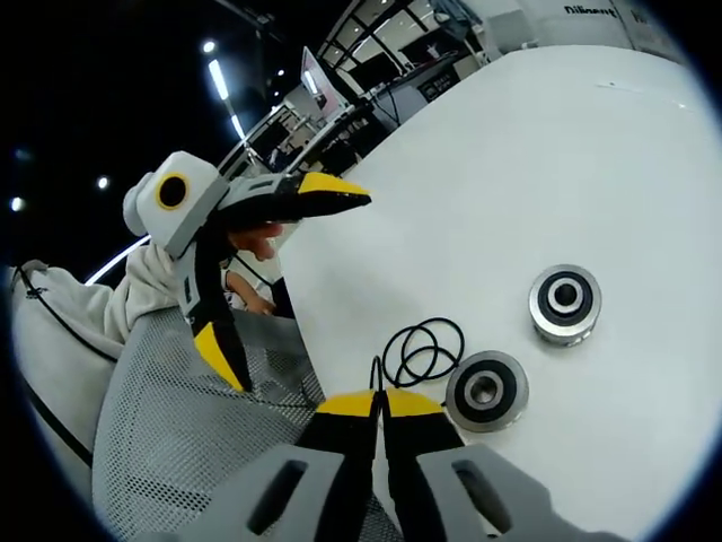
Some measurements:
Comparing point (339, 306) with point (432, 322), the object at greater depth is point (339, 306).
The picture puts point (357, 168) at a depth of 505 millimetres.
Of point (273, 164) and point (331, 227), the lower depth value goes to point (331, 227).
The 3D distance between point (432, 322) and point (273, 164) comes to 3889 millimetres.
